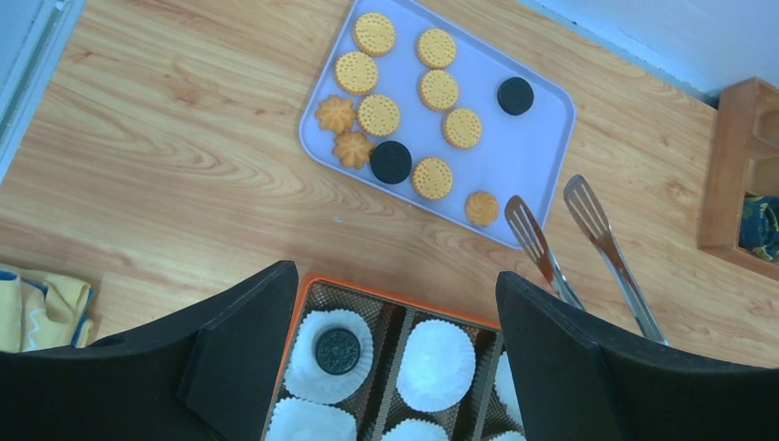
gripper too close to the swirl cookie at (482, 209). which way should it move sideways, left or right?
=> left
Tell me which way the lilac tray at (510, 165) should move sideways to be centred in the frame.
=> left
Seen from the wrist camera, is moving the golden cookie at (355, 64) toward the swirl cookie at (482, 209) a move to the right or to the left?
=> right
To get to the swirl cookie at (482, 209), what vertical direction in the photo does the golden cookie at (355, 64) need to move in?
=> down
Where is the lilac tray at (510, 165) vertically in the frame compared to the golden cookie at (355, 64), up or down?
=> down
